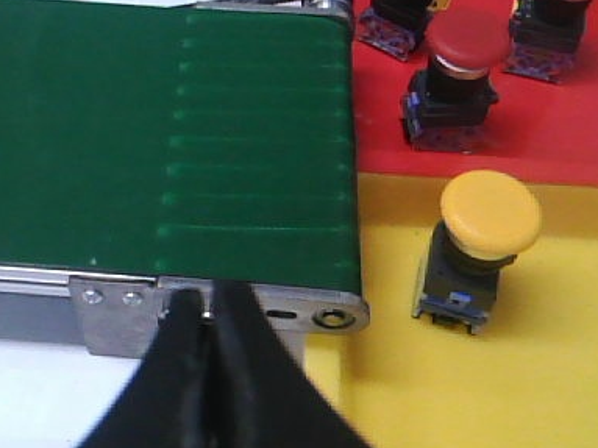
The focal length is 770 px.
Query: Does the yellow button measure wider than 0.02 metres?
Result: Yes
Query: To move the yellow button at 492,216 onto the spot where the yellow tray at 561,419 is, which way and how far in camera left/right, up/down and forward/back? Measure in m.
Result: 0.039 to the right, 0.088 down, 0.028 forward
